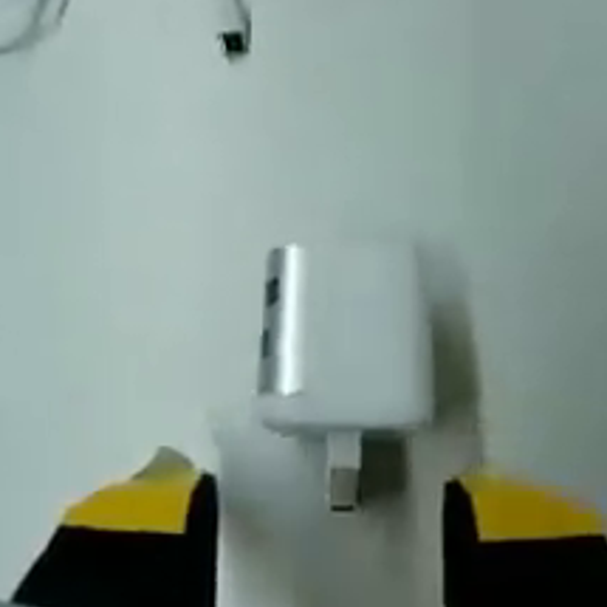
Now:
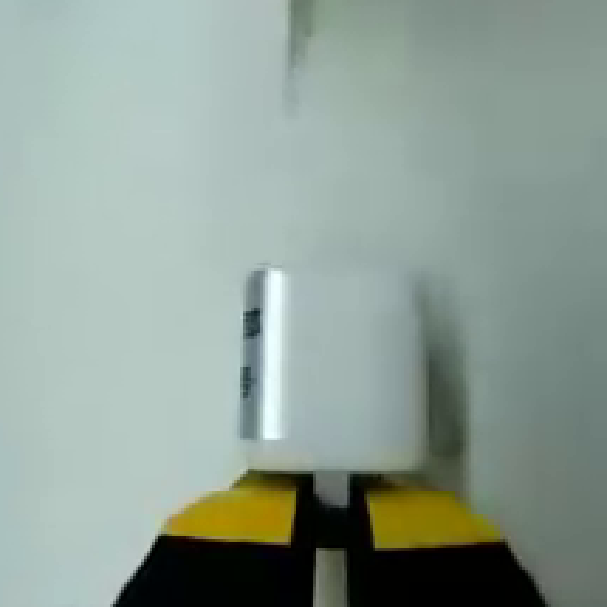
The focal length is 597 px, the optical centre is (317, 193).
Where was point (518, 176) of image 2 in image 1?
[475, 147]
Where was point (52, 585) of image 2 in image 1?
hidden
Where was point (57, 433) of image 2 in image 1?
[59, 416]
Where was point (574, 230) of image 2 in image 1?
[534, 192]
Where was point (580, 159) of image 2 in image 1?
[536, 126]
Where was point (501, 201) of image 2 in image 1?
[459, 172]
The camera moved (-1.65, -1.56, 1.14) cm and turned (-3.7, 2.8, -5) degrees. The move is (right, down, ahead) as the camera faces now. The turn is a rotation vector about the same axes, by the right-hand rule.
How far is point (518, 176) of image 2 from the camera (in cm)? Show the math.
In image 1: (475, 147)
Lens distortion: too large to triangulate
Depth by eye ≈ 15.8 cm
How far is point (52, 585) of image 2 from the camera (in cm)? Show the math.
In image 1: hidden, so can't triangulate
Depth by eye ≈ 11.6 cm
